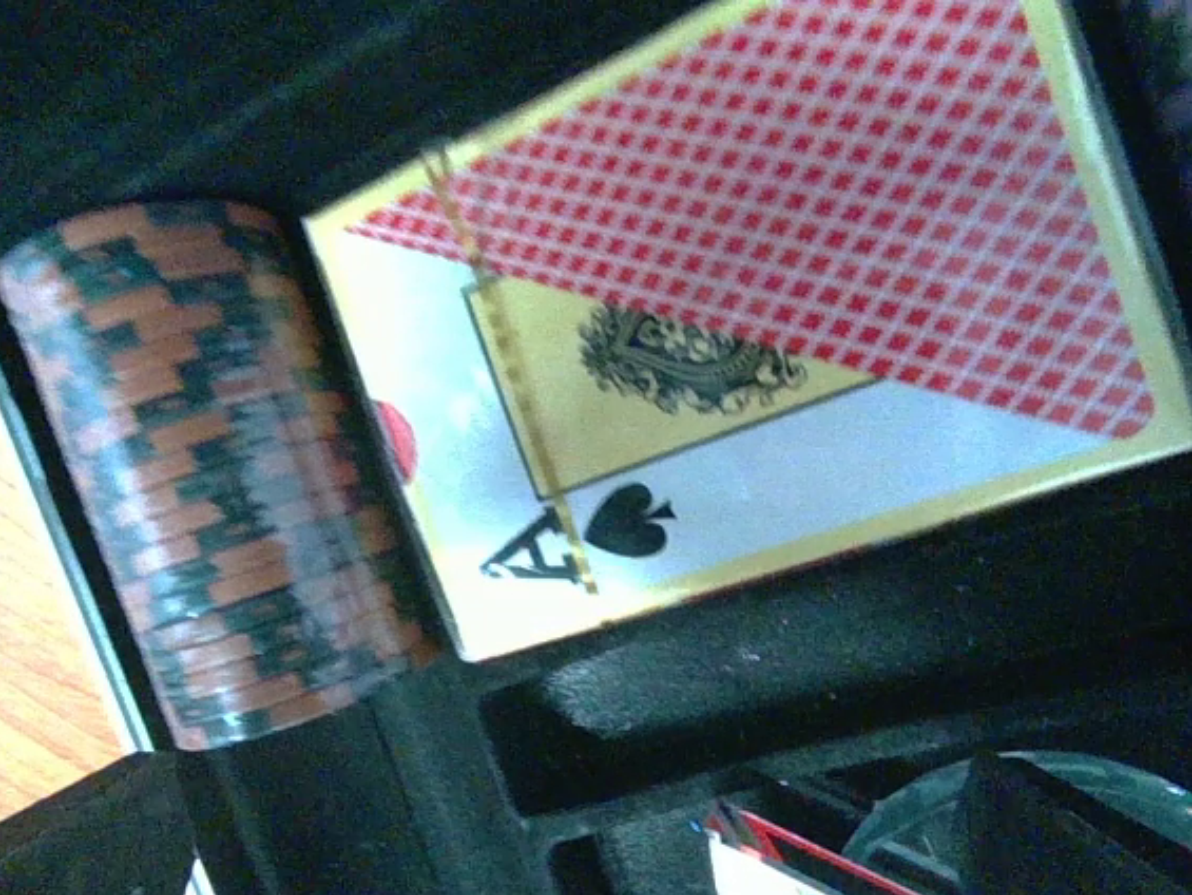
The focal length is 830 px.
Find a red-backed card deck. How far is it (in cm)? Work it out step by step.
Location: (800, 290)
Opposite edges: (376, 400), (1126, 174)
Apparent size = √((1126 − 376)² + (400 − 174)²) = 783 px
Physical size ≈ 8.9 cm
Distance from the camera = focal length × physical size / apparent size = 830 × 8.9 / 783 = 9.4 cm
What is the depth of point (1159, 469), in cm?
9.2
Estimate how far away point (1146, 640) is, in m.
0.10
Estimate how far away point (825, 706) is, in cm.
12.0
